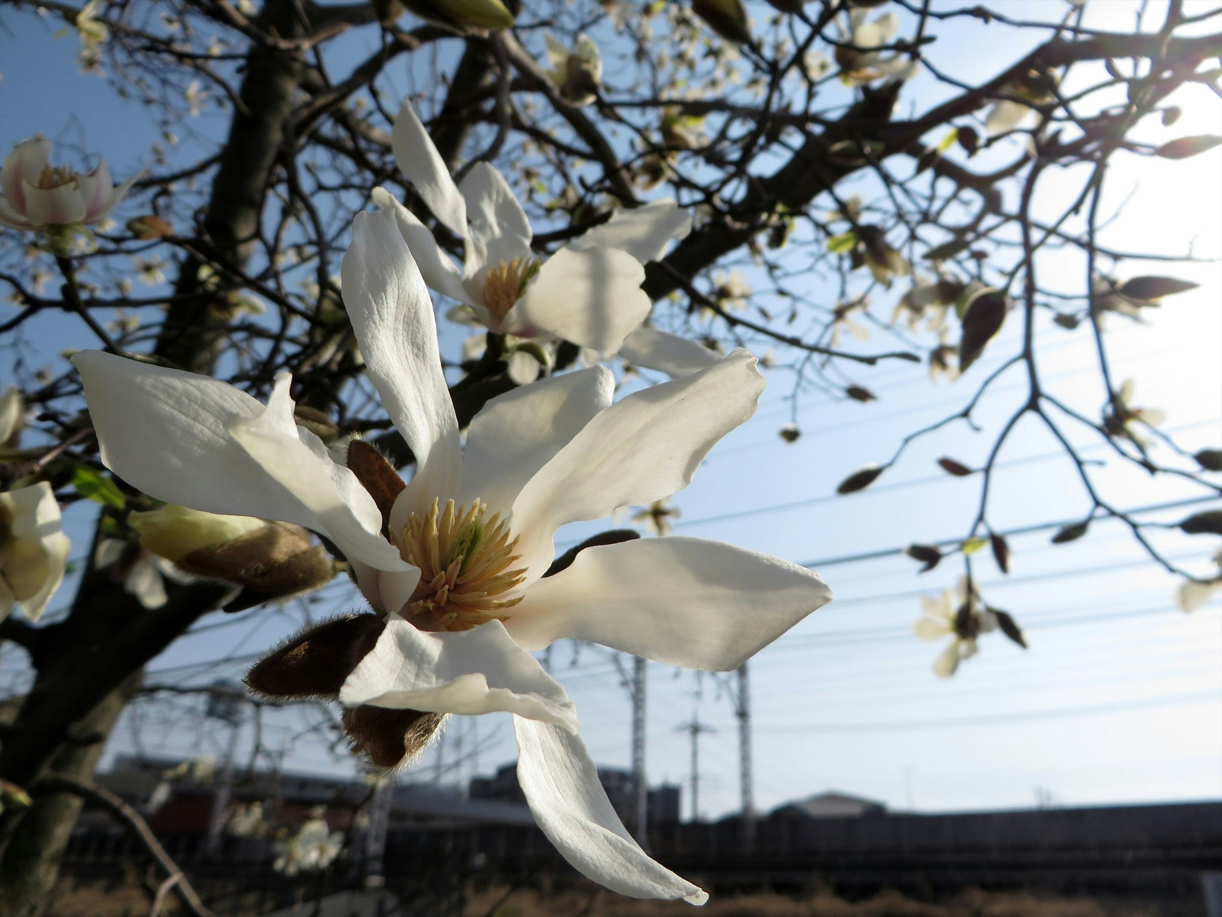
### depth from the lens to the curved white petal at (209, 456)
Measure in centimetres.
18 centimetres

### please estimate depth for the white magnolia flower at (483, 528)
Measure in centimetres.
19 centimetres

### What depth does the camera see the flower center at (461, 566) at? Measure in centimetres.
19 centimetres

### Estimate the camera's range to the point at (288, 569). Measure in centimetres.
19 centimetres

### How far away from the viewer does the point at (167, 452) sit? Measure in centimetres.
18 centimetres

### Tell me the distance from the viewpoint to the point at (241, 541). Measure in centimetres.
19 centimetres

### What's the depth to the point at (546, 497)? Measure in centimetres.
19 centimetres

